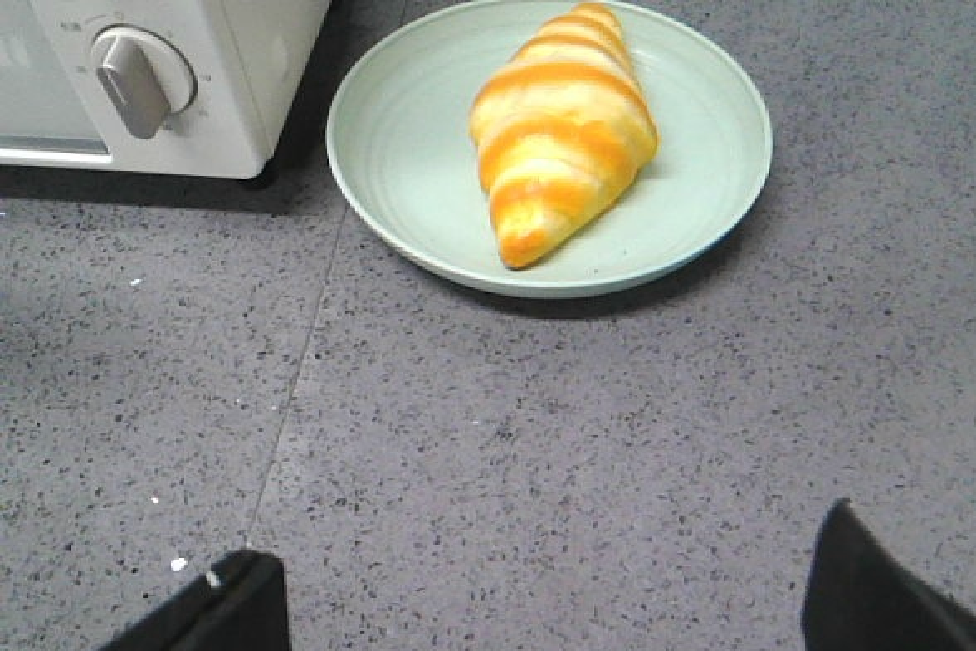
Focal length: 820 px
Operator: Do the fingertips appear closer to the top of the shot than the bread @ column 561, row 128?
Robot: no
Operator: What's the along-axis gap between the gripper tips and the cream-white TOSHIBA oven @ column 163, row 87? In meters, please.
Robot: 0.223
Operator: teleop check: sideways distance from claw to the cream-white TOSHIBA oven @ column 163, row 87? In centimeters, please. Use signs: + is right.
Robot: -13.8
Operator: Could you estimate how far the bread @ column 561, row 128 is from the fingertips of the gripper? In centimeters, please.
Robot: 26.0
